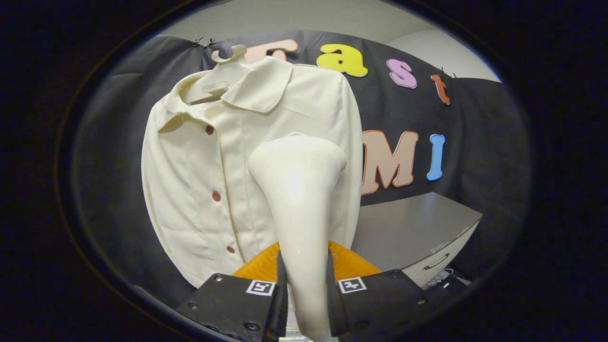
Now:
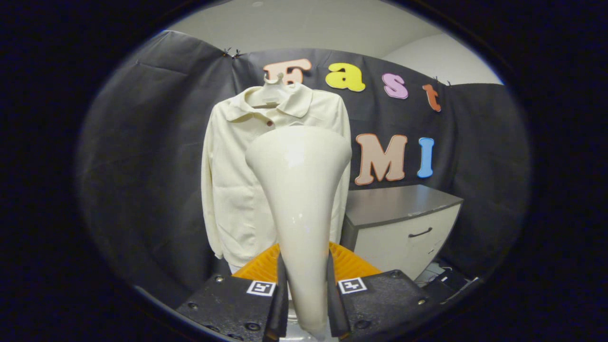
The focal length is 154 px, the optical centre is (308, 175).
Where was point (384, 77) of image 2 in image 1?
[389, 62]
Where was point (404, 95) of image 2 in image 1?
[413, 84]
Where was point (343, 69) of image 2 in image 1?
[339, 51]
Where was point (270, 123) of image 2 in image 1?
[210, 129]
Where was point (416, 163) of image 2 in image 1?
[426, 164]
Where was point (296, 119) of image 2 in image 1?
[258, 117]
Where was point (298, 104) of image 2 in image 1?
[263, 89]
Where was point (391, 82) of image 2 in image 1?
[397, 68]
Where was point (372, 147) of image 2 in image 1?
[378, 147]
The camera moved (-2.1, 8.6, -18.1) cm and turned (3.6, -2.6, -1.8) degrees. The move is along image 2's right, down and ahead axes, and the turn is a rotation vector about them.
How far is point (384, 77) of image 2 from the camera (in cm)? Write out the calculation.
In image 1: (389, 62)
Lens distortion: too large to triangulate
Depth ≈ 68.1 cm
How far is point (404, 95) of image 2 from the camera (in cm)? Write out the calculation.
In image 1: (413, 84)
Lens distortion: too large to triangulate
Depth ≈ 70.4 cm
